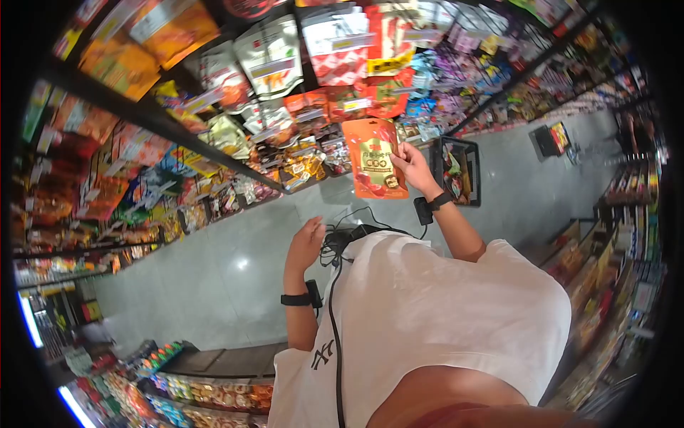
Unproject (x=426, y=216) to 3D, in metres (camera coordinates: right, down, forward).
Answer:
(0.202, 0.007, 0.503)

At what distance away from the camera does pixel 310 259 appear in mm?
465

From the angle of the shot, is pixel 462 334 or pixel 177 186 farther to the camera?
pixel 177 186

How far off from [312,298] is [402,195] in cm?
34.2

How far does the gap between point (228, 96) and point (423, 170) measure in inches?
22.84

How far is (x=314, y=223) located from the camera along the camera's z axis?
529mm

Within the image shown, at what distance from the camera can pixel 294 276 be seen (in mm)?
444

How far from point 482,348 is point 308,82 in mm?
767

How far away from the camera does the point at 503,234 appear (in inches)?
55.65

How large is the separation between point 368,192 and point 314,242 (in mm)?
211

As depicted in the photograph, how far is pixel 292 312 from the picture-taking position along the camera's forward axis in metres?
0.427

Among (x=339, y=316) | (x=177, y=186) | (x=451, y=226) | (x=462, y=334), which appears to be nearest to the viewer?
(x=462, y=334)

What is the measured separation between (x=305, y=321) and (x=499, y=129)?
5.645ft

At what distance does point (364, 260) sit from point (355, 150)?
10.61 inches

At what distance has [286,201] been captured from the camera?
1.440 meters

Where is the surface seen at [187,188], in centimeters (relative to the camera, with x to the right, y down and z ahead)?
(-85.5, -13.7, 98.0)

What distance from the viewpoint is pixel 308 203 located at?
58.85 inches

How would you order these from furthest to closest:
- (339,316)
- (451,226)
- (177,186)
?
(177,186) → (451,226) → (339,316)

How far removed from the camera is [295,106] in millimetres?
691

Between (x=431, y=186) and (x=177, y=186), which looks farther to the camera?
(x=177, y=186)

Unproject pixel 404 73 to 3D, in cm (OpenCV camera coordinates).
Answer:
(22.8, -51.1, 66.2)

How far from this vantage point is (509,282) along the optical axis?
0.682ft
